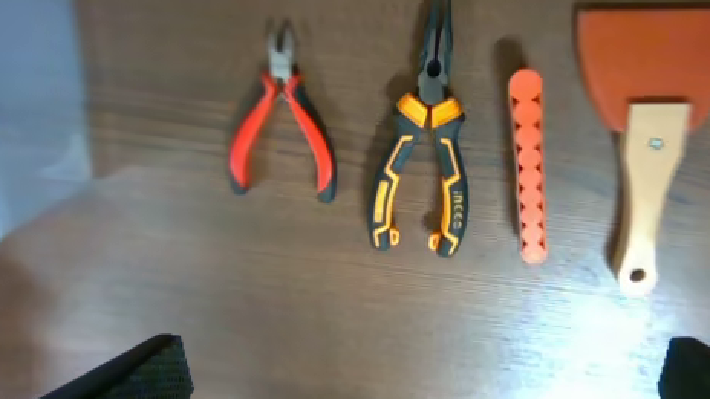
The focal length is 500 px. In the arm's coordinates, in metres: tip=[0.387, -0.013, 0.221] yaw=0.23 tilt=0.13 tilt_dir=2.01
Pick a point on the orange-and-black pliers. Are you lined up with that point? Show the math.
Orange-and-black pliers: at (429, 110)
Spot straight below the gripper: (431, 133)
Offset right in the picture: about -0.002 m
Offset up in the picture: about 0.013 m
Picture right, in the arm's axes = (cos(yaw), sin(yaw)) = (cos(0.23), sin(0.23)) = (0.974, 0.228)
Picture up, in the arm's axes = (-sin(yaw), cos(yaw)) = (-0.228, 0.974)
Move = offset right * picture right + offset up * picture up = -0.002 * (0.974, 0.228) + 0.013 * (-0.228, 0.974) = (-0.005, 0.012) m
New position = tip + move = (0.387, -0.013) + (-0.005, 0.012) = (0.382, -0.001) m
Distance to move = sqrt((-0.005)^2 + 0.012^2) = 0.013 m
Lined up (within 0.02 m)? 0.013 < 0.02, so yes
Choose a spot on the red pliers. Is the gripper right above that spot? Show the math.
Red pliers: at (279, 80)
Spot straight below the gripper: (431, 133)
Offset right in the picture: about -0.094 m
Offset up in the picture: about 0.030 m
Picture right, in the arm's axes = (cos(yaw), sin(yaw)) = (cos(0.23), sin(0.23)) = (0.974, 0.228)
Picture up, in the arm's axes = (-sin(yaw), cos(yaw)) = (-0.228, 0.974)
Move = offset right * picture right + offset up * picture up = -0.094 * (0.974, 0.228) + 0.030 * (-0.228, 0.974) = (-0.098, 0.008) m
New position = tip + move = (0.387, -0.013) + (-0.098, 0.008) = (0.289, -0.005) m
Distance to move = sqrt((-0.098)^2 + 0.008^2) = 0.098 m
Lined up (within 0.02 m)? 0.098 >= 0.02, so no
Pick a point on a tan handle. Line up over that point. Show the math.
Tan handle: at (654, 139)
Spot straight below the gripper: (431, 133)
Offset right in the picture: about 0.133 m
Offset up in the picture: about -0.002 m
Picture right, in the arm's axes = (cos(yaw), sin(yaw)) = (cos(0.23), sin(0.23)) = (0.974, 0.228)
Picture up, in the arm's axes = (-sin(yaw), cos(yaw)) = (-0.228, 0.974)
Move = offset right * picture right + offset up * picture up = 0.133 * (0.974, 0.228) + (-0.002) * (-0.228, 0.974) = (0.130, 0.028) m
New position = tip + move = (0.387, -0.013) + (0.130, 0.028) = (0.517, 0.015) m
Distance to move = sqrt(0.130^2 + 0.028^2) = 0.133 m
Lined up before moving (within 0.02 m)? 0.133 >= 0.02, so no
